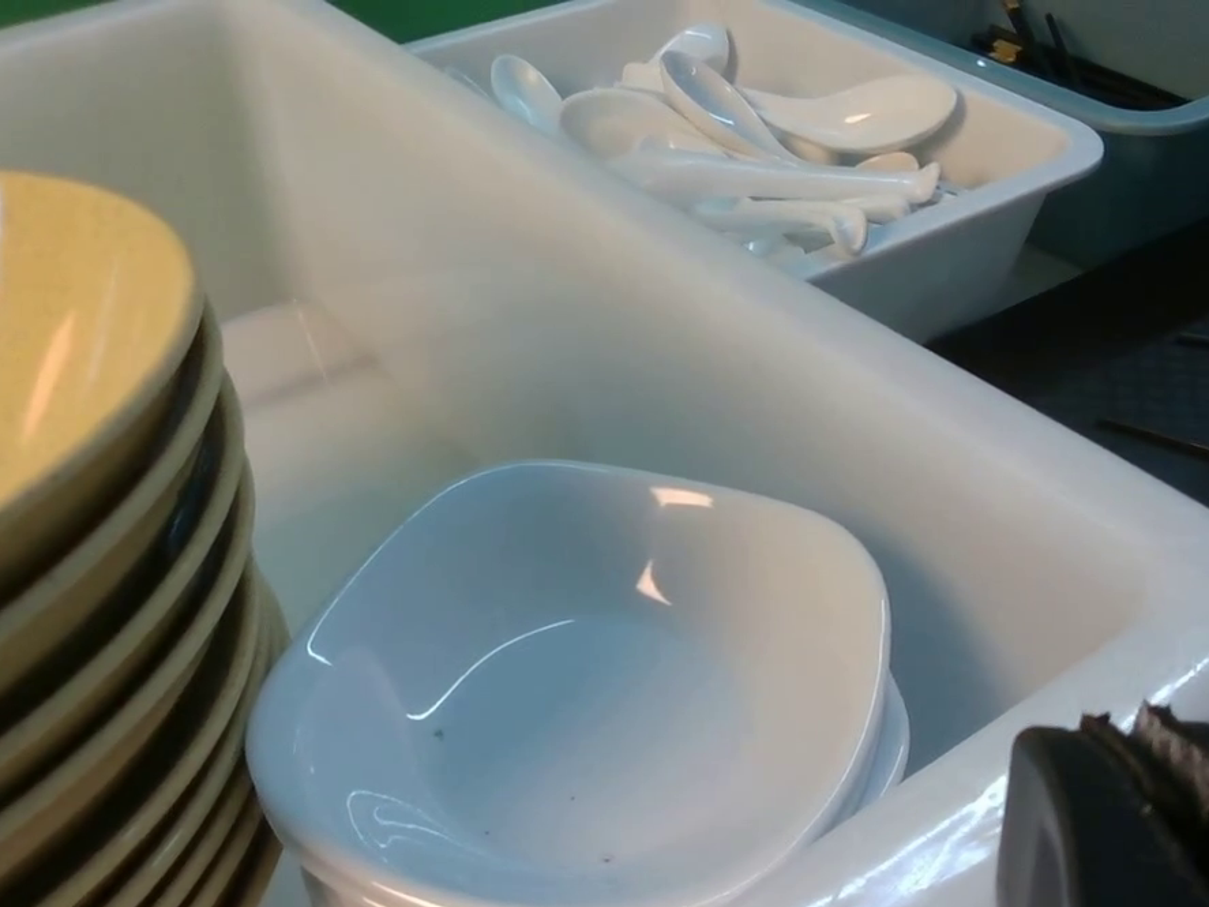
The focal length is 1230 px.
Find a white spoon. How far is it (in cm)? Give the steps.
Pixel: (882, 113)
Endpoints: (772, 126), (954, 106)
Apparent size = √((954 − 772)² + (126 − 106)²) = 183 px
True size ≈ 8.0 cm
Distance from the camera = focal length × true size / apparent size = 1230 × 8.0 / 183 = 53.8 cm
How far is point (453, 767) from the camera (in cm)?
26.2
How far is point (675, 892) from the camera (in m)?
0.214
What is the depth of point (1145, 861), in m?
0.092
